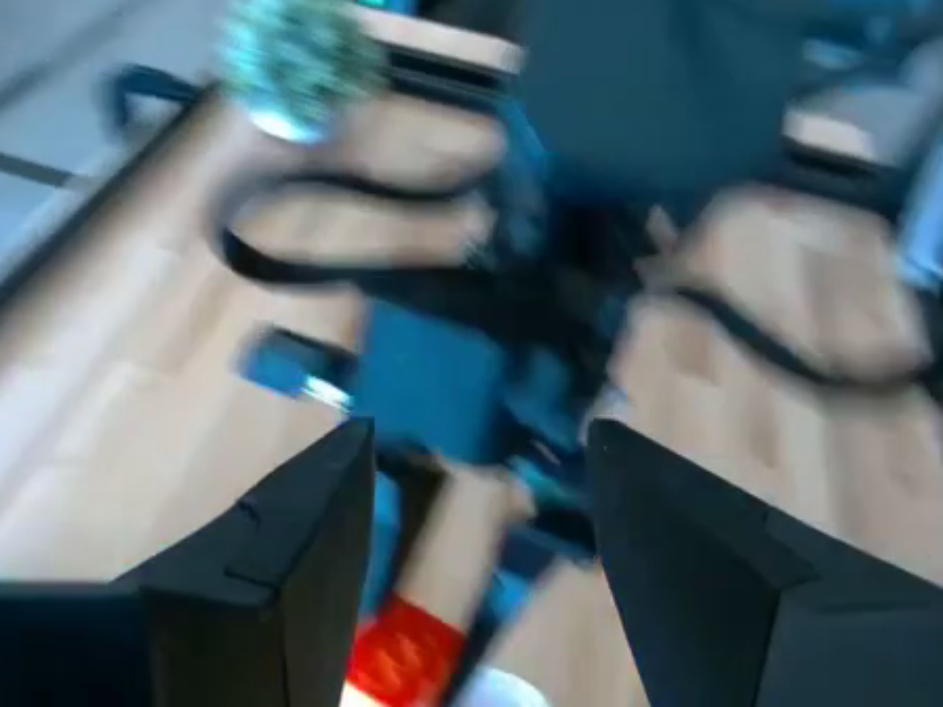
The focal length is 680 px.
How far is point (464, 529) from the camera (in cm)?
45.0
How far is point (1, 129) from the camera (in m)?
2.193
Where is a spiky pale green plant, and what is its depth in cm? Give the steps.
Position in the image: (302, 55)
Edges: (228, 25), (381, 79)
Size in pixels = √((381 - 228)² + (79 - 25)²) = 162 px
Actual size ≈ 14.8 cm
Depth = focal length · actual size / size in pixels = 680 · 14.8 / 162 = 62.1 cm
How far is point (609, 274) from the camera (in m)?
0.203
